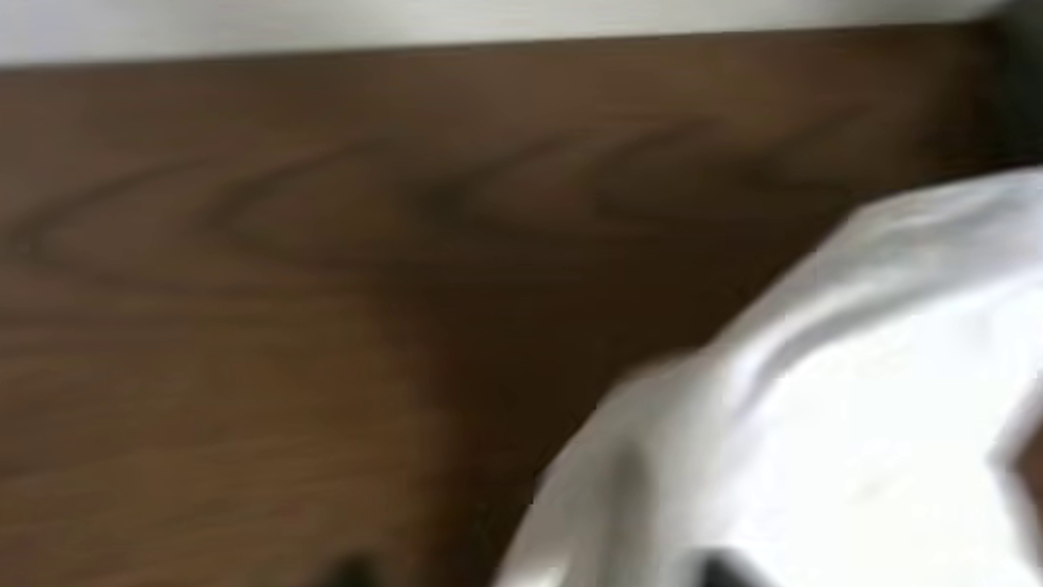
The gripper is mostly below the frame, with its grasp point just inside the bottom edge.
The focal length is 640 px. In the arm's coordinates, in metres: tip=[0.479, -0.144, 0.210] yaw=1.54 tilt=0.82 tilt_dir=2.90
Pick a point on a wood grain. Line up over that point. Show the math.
Wood grain: pixel (294, 278)
Going straight down, the gripper lands at: (434, 581)
Error right in the picture ≈ -0.078 m
Error up in the picture ≈ 0.144 m
Picture right, in the arm's axes = (cos(yaw), sin(yaw)) = (cos(1.54), sin(1.54)) = (0.031, 1.000)
Picture up, in the arm's axes = (-sin(yaw), cos(yaw)) = (-1.000, 0.031)
Move = error right × picture right + error up × picture up = -0.078 × (0.031, 1.000) + 0.144 × (-1.000, 0.031) = (-0.146, -0.074) m
New position = tip + move = (0.479, -0.144) + (-0.146, -0.074) = (0.333, -0.218) m
Length of the move = √((-0.146)² + (-0.074)²) = 0.164 m
Lined up to begin with (within 0.02 m)? 0.164 ≥ 0.02, so no
